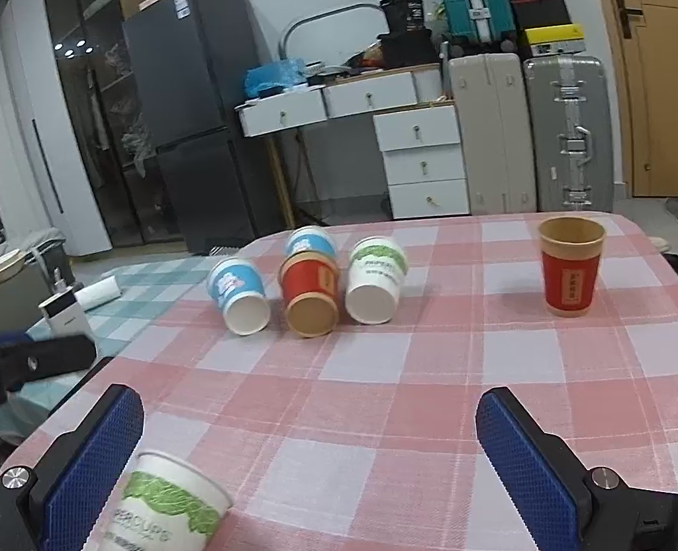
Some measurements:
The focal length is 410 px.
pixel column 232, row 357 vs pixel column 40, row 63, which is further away I'd go with pixel column 40, row 63.
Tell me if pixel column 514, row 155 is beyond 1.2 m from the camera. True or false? True.
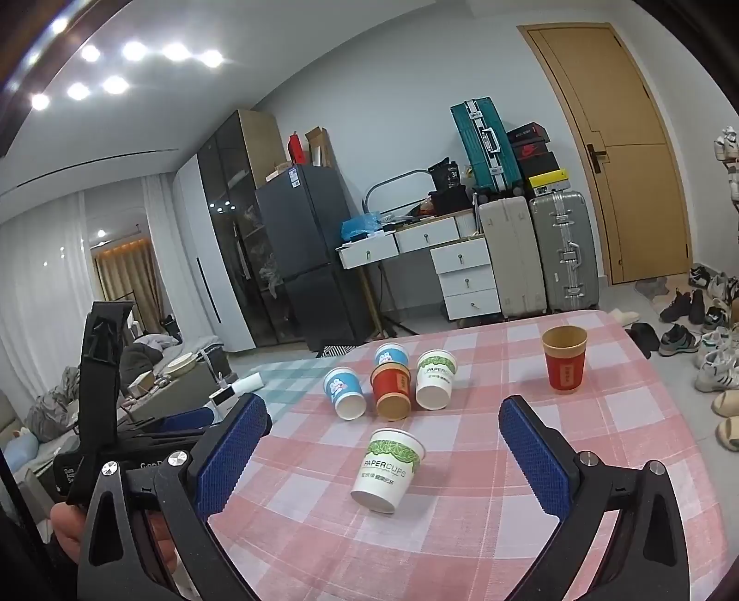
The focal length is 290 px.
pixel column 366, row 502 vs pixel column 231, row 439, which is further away I'd go with pixel column 366, row 502.
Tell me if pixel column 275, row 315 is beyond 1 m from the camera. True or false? True.
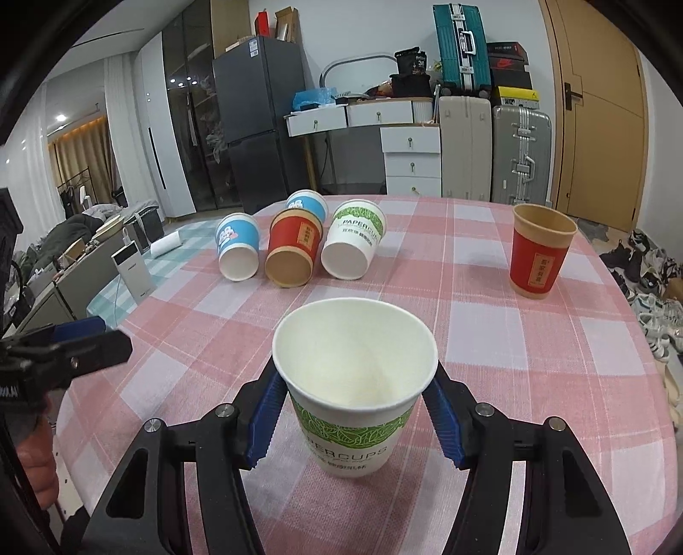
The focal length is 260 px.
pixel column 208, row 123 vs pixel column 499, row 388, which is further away I'd go with pixel column 208, row 123.
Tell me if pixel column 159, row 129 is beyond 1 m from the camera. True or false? True.
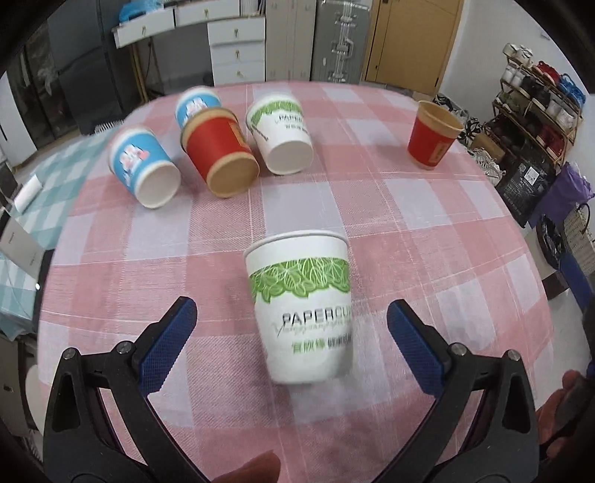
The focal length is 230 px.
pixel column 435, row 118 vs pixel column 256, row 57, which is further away I'd go with pixel column 256, row 57.
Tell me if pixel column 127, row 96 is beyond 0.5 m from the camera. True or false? True.
